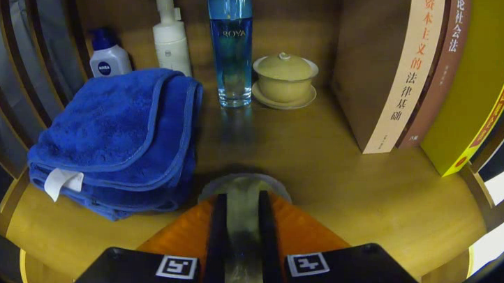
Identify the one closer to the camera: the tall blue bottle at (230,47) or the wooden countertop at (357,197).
the wooden countertop
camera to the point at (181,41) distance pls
0.286 m
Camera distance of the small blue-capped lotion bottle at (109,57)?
0.278 m
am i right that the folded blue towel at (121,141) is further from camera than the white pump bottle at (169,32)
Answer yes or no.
no
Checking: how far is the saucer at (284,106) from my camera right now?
0.313 m
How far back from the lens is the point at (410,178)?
0.222 m
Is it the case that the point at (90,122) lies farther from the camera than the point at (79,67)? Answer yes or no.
no
